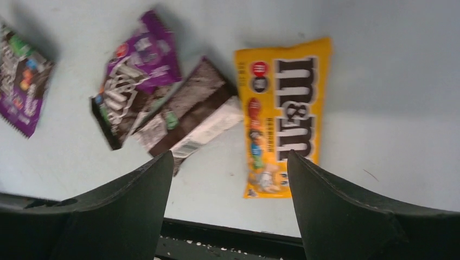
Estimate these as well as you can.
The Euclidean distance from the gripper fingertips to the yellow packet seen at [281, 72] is 6.6 cm.
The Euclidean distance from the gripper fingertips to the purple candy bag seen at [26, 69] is 24.3 cm.
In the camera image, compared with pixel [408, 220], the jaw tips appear higher.
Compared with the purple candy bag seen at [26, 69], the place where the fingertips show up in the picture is lower.
